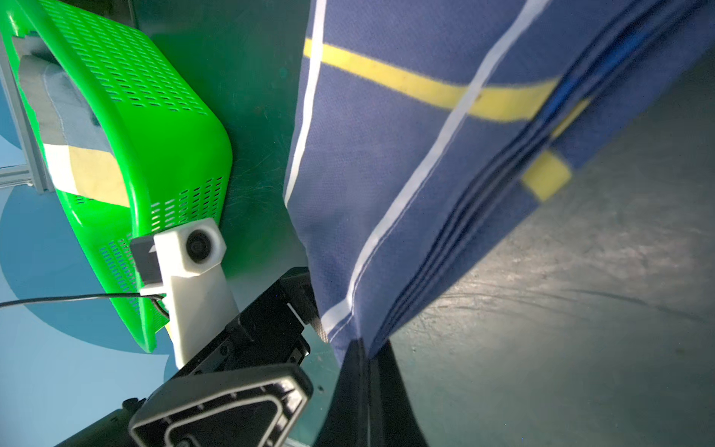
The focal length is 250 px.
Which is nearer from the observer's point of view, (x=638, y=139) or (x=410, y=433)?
(x=410, y=433)

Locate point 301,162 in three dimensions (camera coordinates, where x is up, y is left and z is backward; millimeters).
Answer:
(42, 41, -184)

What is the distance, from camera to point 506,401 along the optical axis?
6.68 inches

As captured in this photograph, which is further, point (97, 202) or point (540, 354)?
point (97, 202)

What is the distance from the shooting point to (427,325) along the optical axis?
0.185 metres

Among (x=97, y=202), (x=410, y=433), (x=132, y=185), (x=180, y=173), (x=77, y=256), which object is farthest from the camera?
(x=77, y=256)

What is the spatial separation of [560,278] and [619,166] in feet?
0.178

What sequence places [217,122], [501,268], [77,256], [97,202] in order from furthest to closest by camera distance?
[77,256] → [97,202] → [217,122] → [501,268]

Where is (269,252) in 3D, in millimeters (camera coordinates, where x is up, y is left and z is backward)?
(-28, 94, -271)

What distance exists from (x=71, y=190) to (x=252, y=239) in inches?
10.91

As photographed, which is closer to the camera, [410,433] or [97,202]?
[410,433]

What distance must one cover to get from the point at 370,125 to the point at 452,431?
22.5cm

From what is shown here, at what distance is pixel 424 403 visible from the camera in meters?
0.214

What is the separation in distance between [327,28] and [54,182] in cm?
42.3

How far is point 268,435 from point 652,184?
19.1cm

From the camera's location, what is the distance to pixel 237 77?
8.40 inches

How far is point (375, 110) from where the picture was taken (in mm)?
124

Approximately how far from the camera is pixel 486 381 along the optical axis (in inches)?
6.83

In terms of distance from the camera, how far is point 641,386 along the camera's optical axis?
125 mm

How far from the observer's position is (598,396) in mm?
138

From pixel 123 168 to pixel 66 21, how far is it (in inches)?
5.27

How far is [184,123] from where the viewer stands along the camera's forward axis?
0.669 ft

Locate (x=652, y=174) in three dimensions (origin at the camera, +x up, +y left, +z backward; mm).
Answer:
(18, -117, -100)
